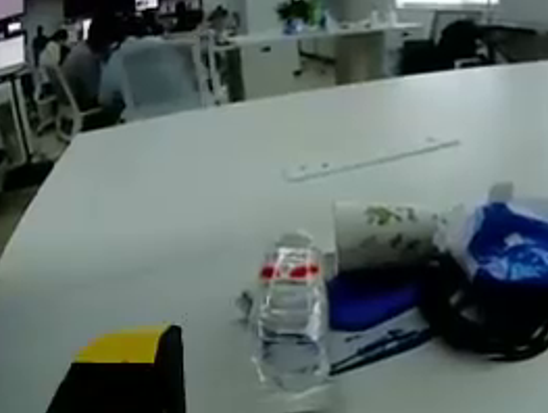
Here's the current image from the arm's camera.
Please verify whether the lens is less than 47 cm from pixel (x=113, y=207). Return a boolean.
False

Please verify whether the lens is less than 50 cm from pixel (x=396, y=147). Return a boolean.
False

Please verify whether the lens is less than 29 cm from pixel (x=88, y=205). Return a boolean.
False

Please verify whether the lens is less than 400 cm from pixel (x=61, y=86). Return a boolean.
True

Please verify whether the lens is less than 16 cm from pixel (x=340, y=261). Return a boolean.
False

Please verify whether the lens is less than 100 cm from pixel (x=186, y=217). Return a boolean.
True

